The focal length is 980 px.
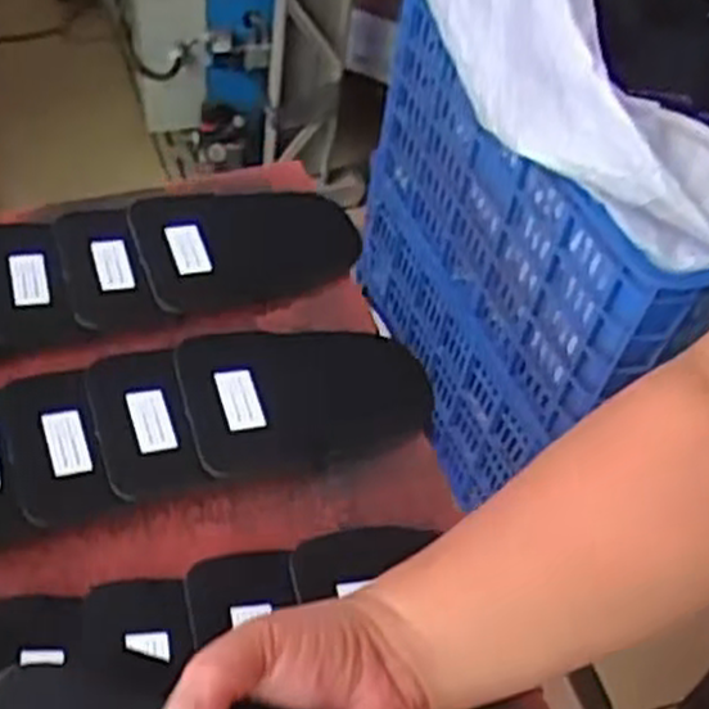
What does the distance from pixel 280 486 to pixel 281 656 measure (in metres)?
0.20

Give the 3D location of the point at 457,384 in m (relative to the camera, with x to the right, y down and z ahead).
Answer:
(0.138, 0.047, 1.413)

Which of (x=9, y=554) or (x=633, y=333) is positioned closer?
(x=9, y=554)

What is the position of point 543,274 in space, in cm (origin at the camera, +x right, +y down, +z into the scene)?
(20.3, -8.3, 116.7)

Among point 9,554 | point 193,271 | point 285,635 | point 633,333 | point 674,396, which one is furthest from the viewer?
point 633,333

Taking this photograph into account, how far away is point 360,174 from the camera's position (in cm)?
186.0

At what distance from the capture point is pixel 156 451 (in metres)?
0.53

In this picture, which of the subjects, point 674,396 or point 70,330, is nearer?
point 674,396

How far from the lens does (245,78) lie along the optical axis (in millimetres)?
1671

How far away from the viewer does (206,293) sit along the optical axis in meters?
0.61

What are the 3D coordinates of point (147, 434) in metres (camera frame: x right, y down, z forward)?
(-0.115, 0.044, 0.534)

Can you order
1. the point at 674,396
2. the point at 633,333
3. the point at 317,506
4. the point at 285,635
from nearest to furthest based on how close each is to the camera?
the point at 285,635 < the point at 674,396 < the point at 317,506 < the point at 633,333

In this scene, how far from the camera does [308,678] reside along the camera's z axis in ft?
1.16

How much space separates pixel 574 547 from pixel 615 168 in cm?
59.5

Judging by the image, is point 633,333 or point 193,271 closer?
point 193,271

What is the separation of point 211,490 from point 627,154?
0.56 metres

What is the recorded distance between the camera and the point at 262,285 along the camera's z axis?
2.063 ft

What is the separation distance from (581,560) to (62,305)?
0.34m

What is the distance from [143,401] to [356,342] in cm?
13.6

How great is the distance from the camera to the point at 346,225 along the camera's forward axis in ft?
2.13

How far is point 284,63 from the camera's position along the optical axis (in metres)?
1.59

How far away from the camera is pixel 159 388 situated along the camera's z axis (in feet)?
1.82

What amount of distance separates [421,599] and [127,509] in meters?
0.19
